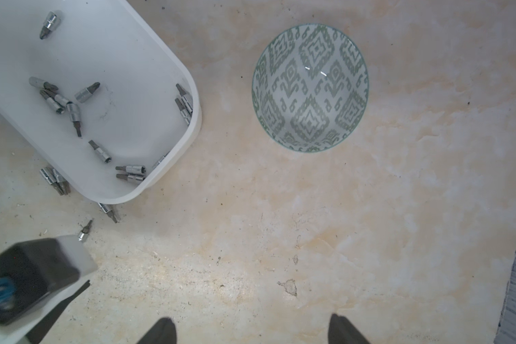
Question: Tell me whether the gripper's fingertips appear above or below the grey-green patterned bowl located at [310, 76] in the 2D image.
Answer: The gripper's fingertips appear below the grey-green patterned bowl located at [310, 76] in the 2D image.

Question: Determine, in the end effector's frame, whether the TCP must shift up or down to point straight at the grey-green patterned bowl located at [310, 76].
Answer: It's up.

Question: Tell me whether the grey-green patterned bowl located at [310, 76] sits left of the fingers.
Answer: no

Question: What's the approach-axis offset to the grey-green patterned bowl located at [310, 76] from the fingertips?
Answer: The grey-green patterned bowl located at [310, 76]: 238 millimetres.

